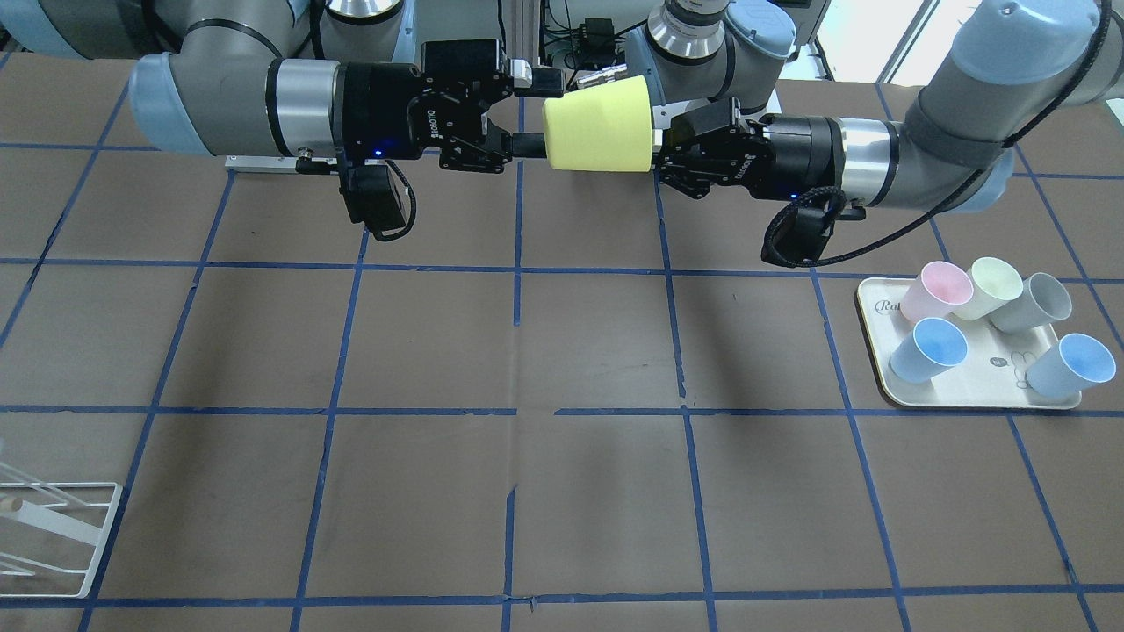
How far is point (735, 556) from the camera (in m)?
0.769
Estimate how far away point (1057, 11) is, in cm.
40.8
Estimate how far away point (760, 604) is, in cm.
74.3
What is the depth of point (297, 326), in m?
0.904
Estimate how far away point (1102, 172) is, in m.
1.146
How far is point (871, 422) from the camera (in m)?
0.869
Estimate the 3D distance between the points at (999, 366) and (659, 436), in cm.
53.5
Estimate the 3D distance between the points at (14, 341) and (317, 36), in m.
0.612
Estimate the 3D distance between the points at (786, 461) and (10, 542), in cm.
97.5
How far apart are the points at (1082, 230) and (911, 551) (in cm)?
70.3
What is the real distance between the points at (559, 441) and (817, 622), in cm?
38.2
